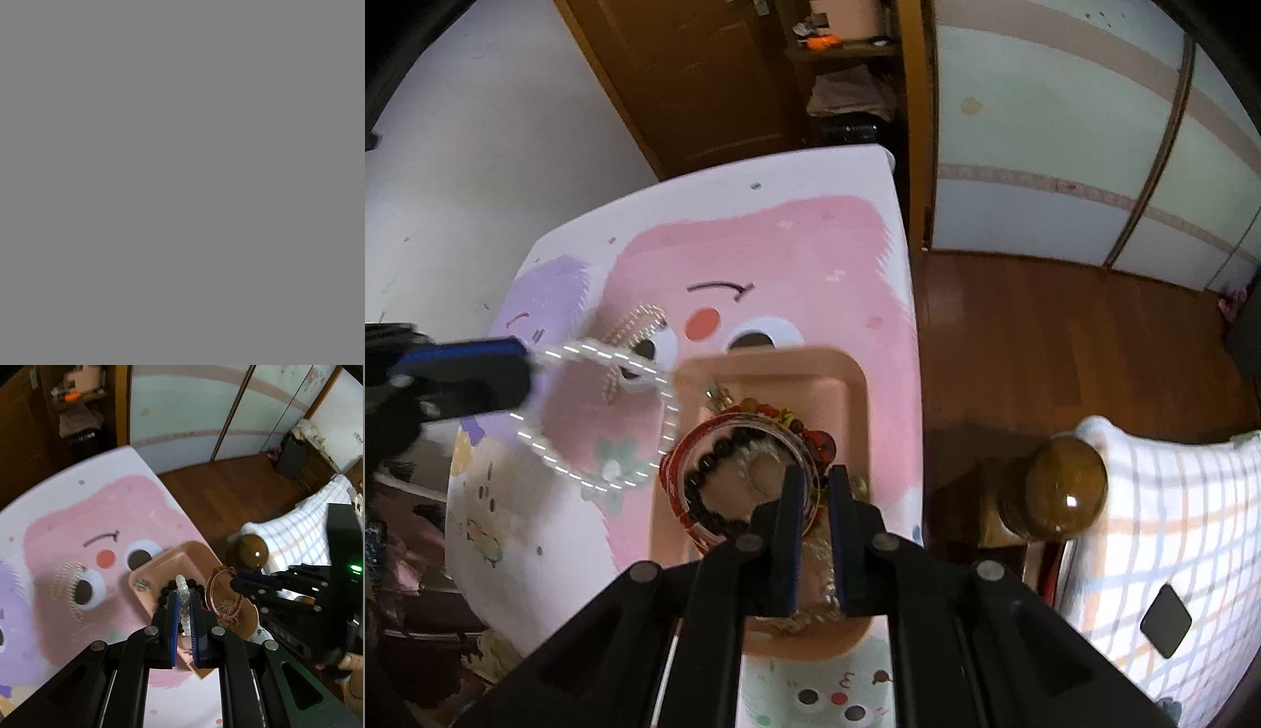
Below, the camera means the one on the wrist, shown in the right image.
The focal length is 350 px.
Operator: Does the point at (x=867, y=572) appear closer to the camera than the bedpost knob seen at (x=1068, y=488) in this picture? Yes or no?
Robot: yes
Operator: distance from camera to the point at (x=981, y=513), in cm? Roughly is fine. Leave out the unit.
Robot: 36
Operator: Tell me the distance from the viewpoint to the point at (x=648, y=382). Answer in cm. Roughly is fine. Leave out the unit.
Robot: 27
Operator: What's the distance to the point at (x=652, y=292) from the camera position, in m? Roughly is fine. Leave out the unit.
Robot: 0.32
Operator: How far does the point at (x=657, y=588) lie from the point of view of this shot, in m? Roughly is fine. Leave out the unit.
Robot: 0.06
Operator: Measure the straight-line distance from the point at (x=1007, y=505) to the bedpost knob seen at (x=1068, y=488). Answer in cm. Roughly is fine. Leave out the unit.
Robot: 9
